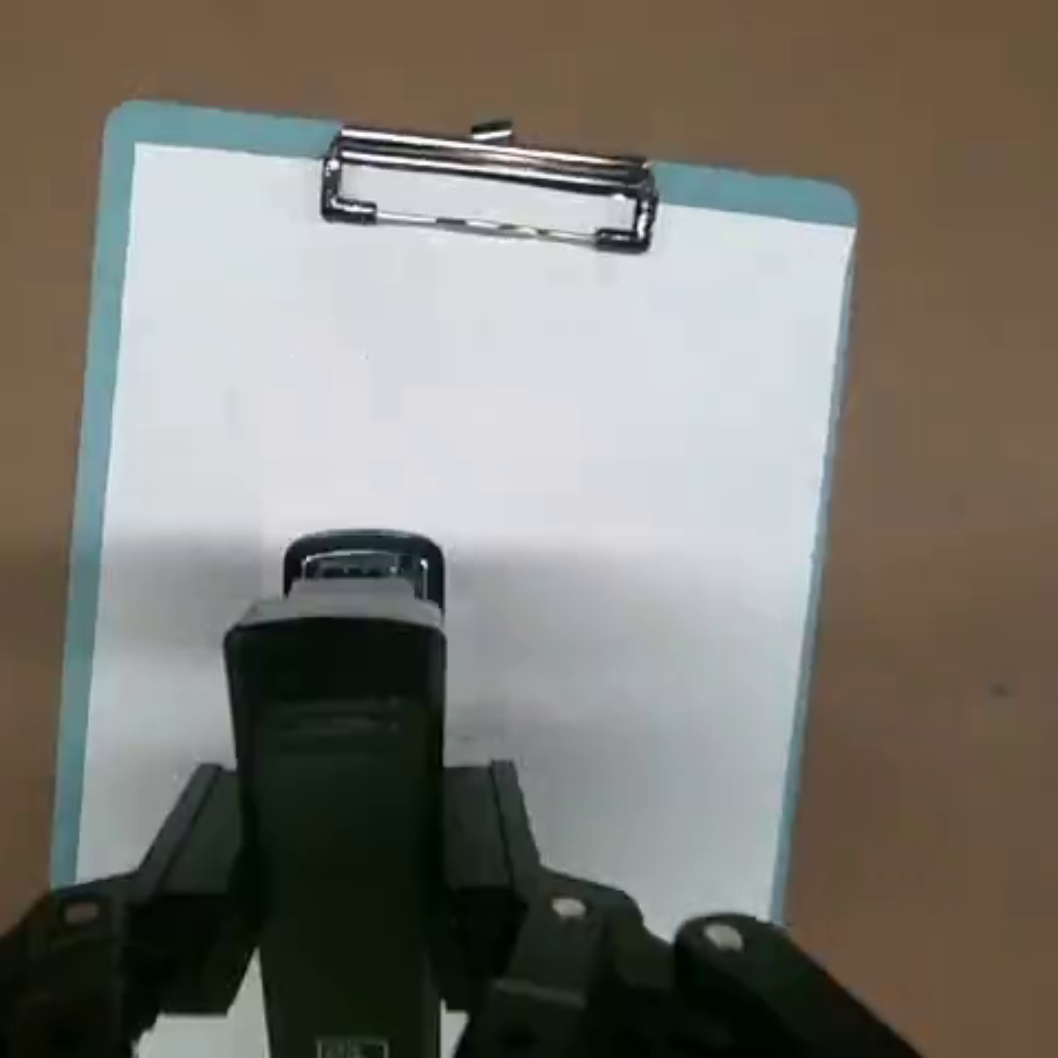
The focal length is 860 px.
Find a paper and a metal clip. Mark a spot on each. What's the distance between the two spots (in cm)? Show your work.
Paper: pixel (578, 419), depth ≈ 25.0 cm
Metal clip: pixel (488, 186), depth ≈ 24.4 cm
Difference across the image ≈ 7.2 cm
Depth difference = 25.0 - 24.4 = 0.6 cm
Total distance = √(difference across the image² + depth difference²) = √(7.2² + 0.6²) = 7.2 cm
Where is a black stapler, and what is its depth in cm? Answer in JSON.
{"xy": [340, 704], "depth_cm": 11.4}
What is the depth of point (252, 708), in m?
0.11
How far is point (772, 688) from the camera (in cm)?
25.8
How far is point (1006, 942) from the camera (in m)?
0.27
